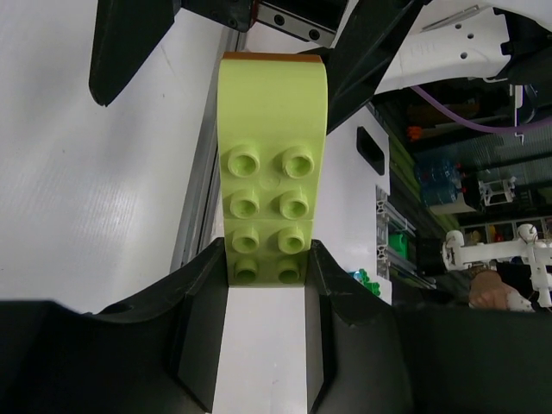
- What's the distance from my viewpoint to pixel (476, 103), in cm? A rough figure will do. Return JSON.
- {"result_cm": 392}
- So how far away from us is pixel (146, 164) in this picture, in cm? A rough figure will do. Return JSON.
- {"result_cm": 37}
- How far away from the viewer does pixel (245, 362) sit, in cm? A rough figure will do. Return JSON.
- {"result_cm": 43}
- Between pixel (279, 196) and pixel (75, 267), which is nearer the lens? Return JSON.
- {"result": "pixel (279, 196)"}
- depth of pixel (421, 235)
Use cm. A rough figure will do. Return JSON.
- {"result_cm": 107}
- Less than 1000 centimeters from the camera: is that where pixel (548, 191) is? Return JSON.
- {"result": true}
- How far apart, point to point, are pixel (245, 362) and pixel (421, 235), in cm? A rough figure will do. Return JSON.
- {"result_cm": 82}
